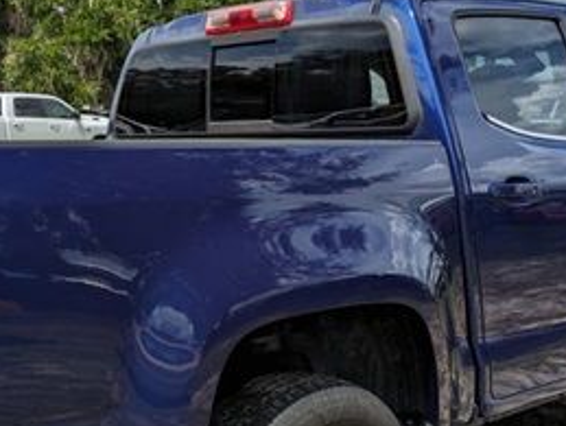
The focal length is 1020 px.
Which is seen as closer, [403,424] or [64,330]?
[64,330]

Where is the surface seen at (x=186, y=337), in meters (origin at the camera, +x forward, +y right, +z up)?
(2.42, -0.23, -0.30)

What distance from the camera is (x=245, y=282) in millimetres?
2549

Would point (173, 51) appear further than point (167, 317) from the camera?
Yes

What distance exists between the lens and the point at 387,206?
2.98 metres

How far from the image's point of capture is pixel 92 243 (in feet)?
7.44

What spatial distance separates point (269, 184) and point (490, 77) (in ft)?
4.02

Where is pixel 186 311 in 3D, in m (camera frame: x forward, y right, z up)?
(2.43, -0.23, -0.24)

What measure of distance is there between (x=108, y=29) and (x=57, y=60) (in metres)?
1.39

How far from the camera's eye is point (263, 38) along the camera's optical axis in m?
3.87

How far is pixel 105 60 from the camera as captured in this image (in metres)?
22.5

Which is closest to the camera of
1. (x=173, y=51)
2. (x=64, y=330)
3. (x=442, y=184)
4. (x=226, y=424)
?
(x=64, y=330)

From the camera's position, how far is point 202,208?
98.2 inches

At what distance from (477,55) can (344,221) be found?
40.9 inches

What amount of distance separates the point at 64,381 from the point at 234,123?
1.89 meters

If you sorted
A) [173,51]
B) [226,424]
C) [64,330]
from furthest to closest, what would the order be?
[173,51] → [226,424] → [64,330]

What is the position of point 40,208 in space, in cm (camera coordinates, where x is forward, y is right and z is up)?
(220, -53, 1)

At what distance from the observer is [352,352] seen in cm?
324

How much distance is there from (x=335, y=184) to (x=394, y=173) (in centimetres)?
26

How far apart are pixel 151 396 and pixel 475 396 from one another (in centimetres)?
134

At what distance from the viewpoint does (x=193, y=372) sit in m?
2.45

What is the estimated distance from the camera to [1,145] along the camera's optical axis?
220 cm

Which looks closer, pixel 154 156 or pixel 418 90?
pixel 154 156
